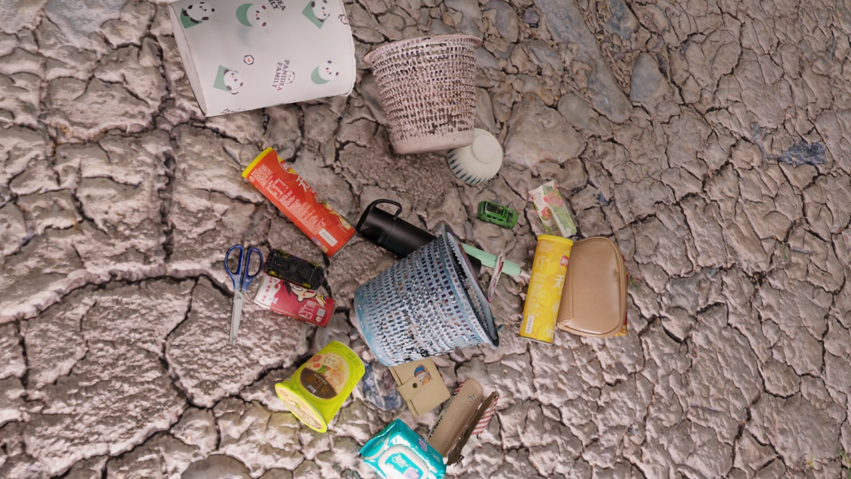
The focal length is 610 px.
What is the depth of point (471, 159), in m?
1.214
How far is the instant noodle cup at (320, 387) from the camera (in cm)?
102.2
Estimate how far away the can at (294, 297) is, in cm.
104.9
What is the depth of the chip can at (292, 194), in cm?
107.7
